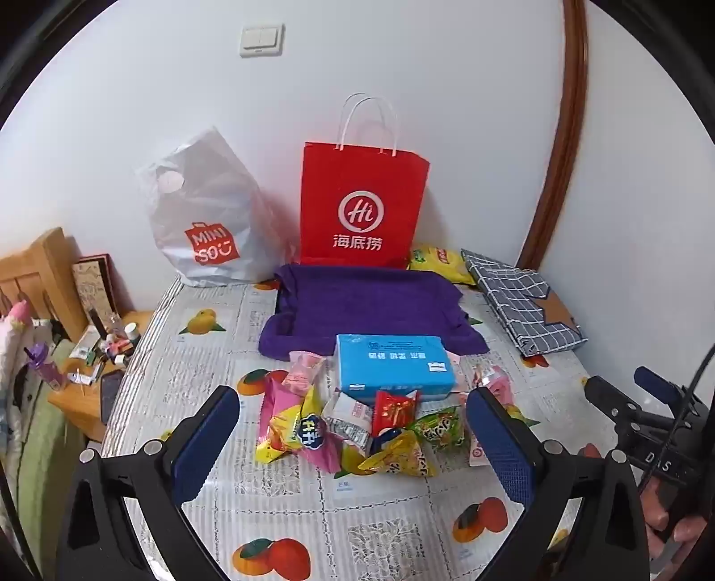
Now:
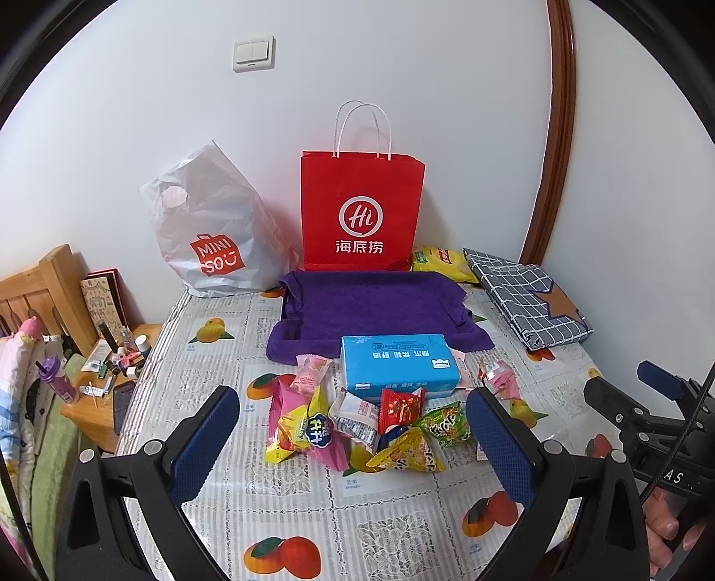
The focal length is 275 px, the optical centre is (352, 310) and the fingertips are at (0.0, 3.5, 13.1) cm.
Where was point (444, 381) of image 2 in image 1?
[439, 385]
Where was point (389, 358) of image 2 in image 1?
[385, 359]
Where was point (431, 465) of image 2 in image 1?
[423, 469]
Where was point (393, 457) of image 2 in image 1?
[386, 461]
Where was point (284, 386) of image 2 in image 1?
[277, 385]
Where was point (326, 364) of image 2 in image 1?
[319, 362]
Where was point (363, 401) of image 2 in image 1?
[357, 402]
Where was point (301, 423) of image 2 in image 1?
[293, 424]
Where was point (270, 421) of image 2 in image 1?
[261, 419]
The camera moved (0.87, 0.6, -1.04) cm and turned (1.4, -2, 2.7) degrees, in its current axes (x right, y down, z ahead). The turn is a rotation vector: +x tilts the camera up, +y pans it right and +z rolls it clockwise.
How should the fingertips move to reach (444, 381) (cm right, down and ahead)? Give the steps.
Same point in image 1: (439, 385)
Lens distortion: small
Corrected for the turn = (439, 385) rotated by (-1.4, 2, -2.7) degrees = (454, 389)
Parallax in x = 454 - 444 = 10 px
Pixels from centre = 454 - 352 = 102 px
Depth = (focal length · move right - pixels from centre · move ahead) / parallax = (275 · 0.87 - 102 · (-1.04)) / 10 = (239.25 - (-106.08)) / 10 = 345.33 / 10 = 34.5 cm
Right of the camera ≈ 12.3 cm
Down from the camera ≈ 9.5 cm
Offset = (right, down, depth) - fingertips = (12.3, 9.5, 34.5) - (0.0, 3.5, 13.1) = (12.3, 6.0, 21.4) cm
Is that point where the fingertips would close? no
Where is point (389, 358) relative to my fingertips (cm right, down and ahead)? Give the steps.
Same point in image 1: (385, 359)
Lens distortion: small
Corrected for the turn = (385, 359) rotated by (-1.4, 2, -2.7) degrees = (397, 364)
Parallax in x = 397 - 389 = 8 px, too small to triangulate
Depth by eye ≈ 35.6 cm
Right of the camera = (x - centre x) · depth / focal length = (389 - 352) · 35.6 / 275 = 4.8 cm
Down from the camera = (y - centre y) · depth / focal length = (358 - 310) · 35.6 / 275 = 6.2 cm
Offset = (right, down, depth) - fingertips = (4.8, 6.2, 35.6) - (0.0, 3.5, 13.1) = (4.8, 2.7, 22.5) cm
Is that point where the fingertips would close? no
